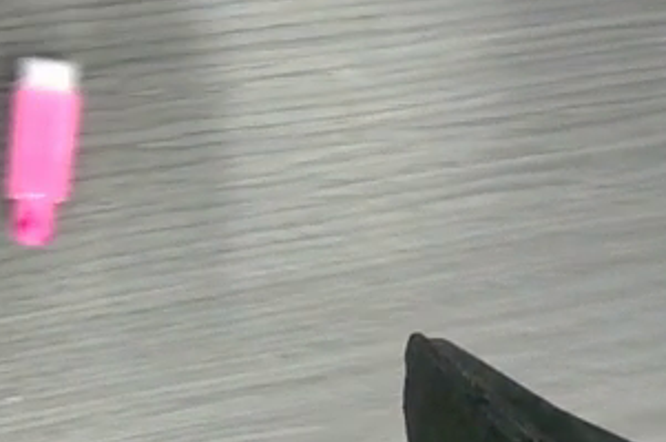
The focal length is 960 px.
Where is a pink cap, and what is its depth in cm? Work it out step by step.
Pixel: (40, 144)
Edge pixels: (33, 246), (49, 61)
Span in the image = sqrt((49 - 33)**2 + (246 - 61)**2) = 186 px
Real span ~ 4.1 cm
Distance from the camera = focal length * real span / span in the image = 960 * 4.1 / 186 = 21.2 cm
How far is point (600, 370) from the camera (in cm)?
27.8
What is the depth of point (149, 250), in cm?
22.9
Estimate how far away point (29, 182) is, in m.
0.20
